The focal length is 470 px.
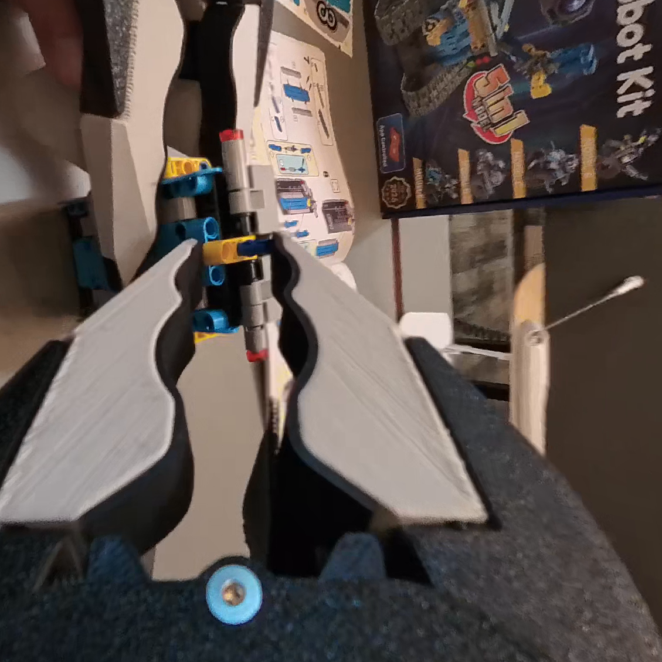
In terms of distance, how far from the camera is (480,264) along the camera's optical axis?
326.4 cm

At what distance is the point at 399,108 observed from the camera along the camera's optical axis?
454 millimetres

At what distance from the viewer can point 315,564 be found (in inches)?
4.42

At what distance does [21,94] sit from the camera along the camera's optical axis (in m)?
0.14

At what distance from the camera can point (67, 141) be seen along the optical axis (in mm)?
143

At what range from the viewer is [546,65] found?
0.38 metres

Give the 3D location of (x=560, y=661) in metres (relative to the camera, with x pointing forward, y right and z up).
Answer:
(0.059, 0.023, -0.034)

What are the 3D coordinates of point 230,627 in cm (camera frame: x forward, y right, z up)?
(5.3, -1.2, -3.2)

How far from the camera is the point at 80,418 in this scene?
0.235 feet

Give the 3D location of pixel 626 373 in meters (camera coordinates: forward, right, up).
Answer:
(0.461, 0.239, -0.032)

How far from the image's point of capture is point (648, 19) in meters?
0.35

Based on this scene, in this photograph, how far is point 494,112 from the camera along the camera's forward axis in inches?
16.26
